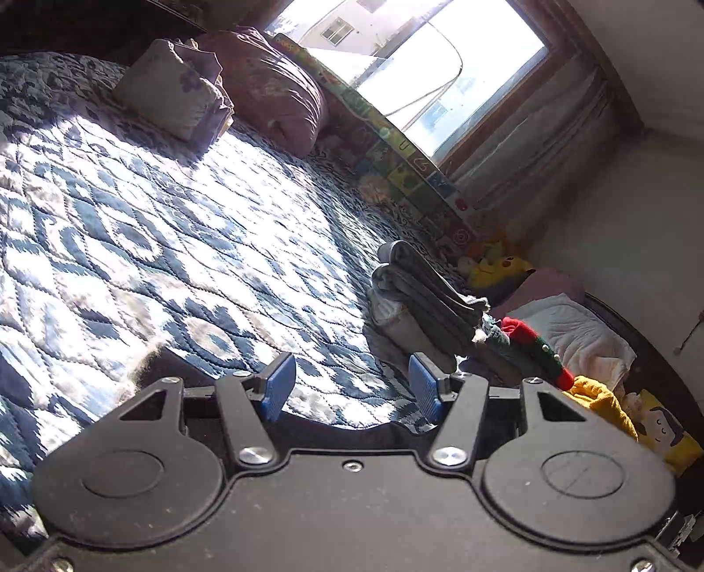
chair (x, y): not in this picture
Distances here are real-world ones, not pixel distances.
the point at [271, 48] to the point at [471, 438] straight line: 151.1 cm
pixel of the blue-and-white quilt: [176, 247]
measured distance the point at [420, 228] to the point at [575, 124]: 127.8 cm
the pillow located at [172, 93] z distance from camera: 48.6 cm
